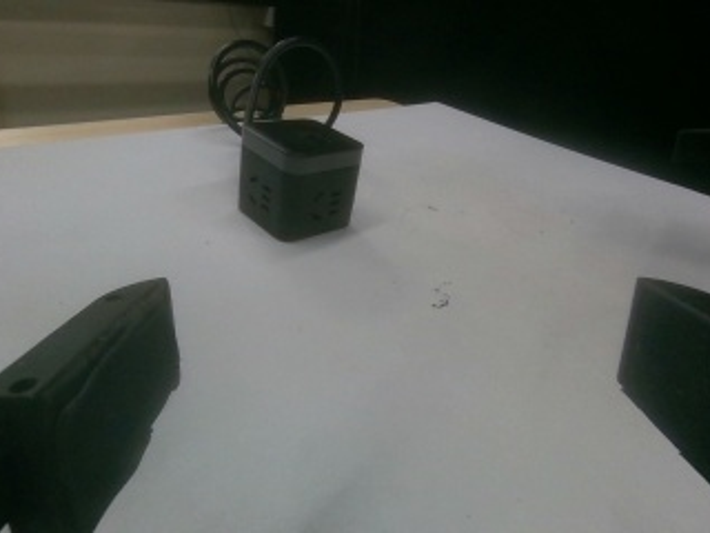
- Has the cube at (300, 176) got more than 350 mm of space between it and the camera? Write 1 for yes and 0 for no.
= 0
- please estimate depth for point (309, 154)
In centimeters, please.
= 27.4
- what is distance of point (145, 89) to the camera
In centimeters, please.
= 153.7
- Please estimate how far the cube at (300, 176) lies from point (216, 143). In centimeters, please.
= 17.8
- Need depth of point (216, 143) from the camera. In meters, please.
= 0.419
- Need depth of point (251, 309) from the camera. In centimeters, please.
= 23.8
